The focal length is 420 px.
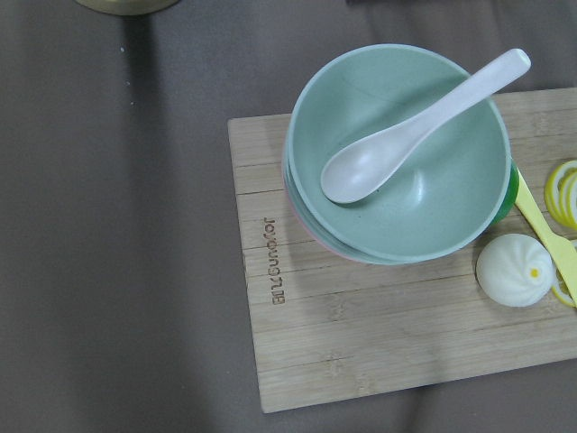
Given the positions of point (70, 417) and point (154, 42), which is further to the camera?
point (154, 42)

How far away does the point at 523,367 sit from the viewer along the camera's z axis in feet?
1.182

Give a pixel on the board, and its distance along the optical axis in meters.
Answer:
[361, 335], 0.343 meters

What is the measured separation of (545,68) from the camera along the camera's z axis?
391 mm

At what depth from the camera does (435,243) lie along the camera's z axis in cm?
25.4

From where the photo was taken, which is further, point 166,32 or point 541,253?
point 166,32

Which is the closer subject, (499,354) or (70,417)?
(70,417)

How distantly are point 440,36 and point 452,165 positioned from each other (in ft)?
0.538

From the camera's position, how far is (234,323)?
0.340 metres

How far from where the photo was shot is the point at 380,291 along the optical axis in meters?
0.348

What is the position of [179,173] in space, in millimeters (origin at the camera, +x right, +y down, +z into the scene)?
(-91, -35, 347)

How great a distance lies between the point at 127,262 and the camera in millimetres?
337

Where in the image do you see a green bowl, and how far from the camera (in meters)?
(442, 189), 0.289 meters

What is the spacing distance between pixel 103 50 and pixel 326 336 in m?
0.302

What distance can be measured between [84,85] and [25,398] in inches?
9.96

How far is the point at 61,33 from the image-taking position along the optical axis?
1.141 feet

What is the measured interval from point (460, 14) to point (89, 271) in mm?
398

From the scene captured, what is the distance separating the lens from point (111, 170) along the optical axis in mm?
342

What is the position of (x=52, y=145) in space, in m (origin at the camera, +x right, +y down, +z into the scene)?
(-0.193, -0.057, 0.339)
